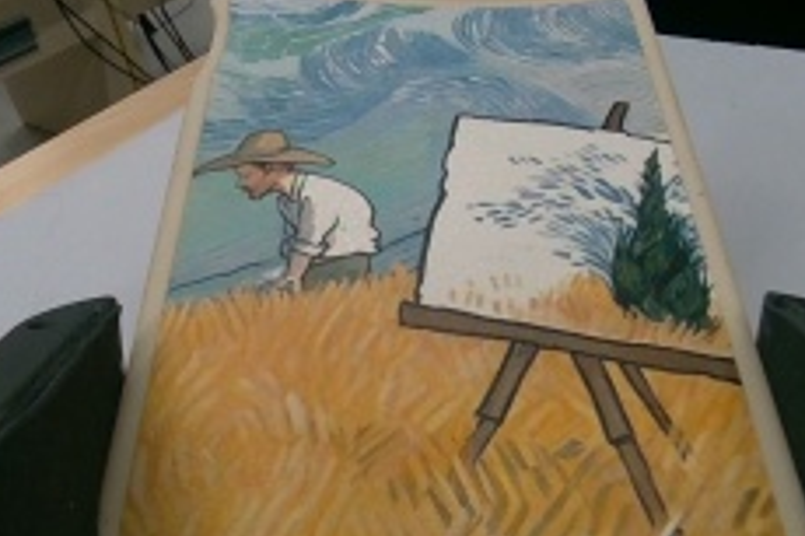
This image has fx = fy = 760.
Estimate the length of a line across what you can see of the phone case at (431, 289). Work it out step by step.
Actual size ≈ 7.0 cm
Edges: (148, 289), (733, 289)
Size in the image = 733 - 148 = 585 px
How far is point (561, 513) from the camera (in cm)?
7.7
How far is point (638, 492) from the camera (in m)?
0.077
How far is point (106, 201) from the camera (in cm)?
38.8
